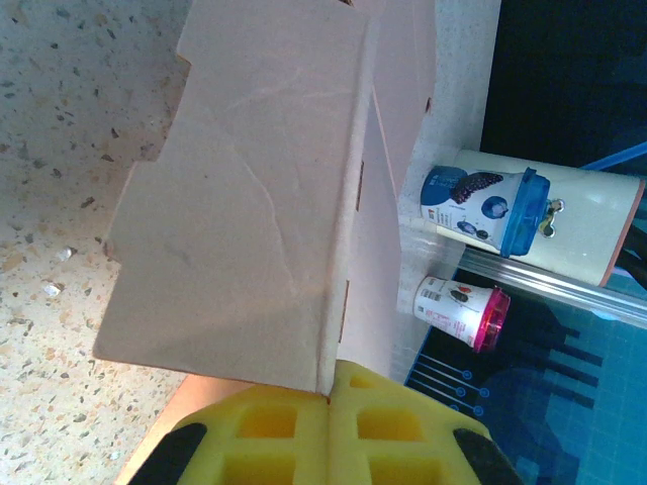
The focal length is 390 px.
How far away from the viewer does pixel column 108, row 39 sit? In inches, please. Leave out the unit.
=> 4.2
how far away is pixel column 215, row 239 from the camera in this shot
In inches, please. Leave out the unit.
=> 3.1
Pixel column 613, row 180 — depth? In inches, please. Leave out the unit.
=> 17.0
